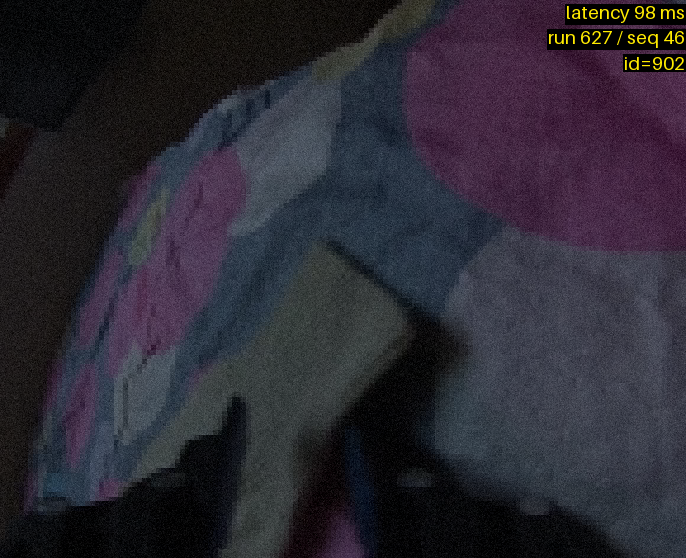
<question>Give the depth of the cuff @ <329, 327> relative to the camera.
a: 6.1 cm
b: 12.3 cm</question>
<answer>b</answer>
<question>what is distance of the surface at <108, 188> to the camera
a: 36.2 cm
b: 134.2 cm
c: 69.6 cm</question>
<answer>c</answer>
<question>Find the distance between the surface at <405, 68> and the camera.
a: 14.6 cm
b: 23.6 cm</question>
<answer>a</answer>
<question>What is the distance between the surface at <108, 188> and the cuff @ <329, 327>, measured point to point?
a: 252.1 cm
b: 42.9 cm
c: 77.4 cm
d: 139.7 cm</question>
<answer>c</answer>
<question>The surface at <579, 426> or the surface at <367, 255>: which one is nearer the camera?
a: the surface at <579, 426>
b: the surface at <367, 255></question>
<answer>a</answer>
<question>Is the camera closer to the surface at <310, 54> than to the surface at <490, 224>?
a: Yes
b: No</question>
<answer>b</answer>
